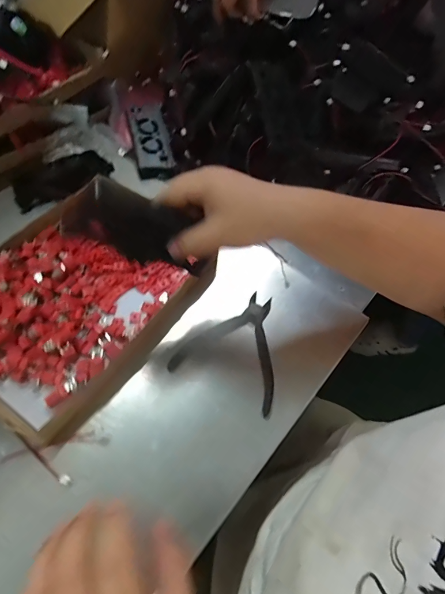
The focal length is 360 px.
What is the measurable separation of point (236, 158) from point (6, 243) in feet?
1.137

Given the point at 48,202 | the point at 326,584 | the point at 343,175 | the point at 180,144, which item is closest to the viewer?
the point at 326,584

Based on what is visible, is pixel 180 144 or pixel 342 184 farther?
pixel 180 144

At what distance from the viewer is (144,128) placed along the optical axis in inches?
24.38

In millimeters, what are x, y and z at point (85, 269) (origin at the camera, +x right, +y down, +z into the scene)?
(-175, -36, 461)

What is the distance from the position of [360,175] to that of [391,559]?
0.435 meters

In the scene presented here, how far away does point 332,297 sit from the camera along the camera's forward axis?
478 mm

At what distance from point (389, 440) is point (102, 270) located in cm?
37.7

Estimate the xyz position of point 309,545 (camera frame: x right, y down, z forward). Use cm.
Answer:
(7.6, 21.8, 31.6)

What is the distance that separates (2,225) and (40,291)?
18.3cm

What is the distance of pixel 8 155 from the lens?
562mm

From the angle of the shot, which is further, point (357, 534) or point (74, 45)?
point (74, 45)

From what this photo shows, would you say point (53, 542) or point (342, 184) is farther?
point (342, 184)

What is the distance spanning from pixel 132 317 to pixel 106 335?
0.127 feet

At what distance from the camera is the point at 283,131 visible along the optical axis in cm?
54.4

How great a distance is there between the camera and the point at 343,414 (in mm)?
533

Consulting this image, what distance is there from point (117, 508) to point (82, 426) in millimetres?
147

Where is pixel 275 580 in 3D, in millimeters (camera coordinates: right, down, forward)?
(47, 251, 319)

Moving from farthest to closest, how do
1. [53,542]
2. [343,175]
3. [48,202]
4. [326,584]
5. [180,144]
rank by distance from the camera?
[180,144]
[48,202]
[343,175]
[326,584]
[53,542]

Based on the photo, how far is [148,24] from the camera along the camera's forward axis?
635 mm

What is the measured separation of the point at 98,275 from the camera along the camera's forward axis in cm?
46.6

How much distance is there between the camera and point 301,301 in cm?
49.1

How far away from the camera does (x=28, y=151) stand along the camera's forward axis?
57.3 cm
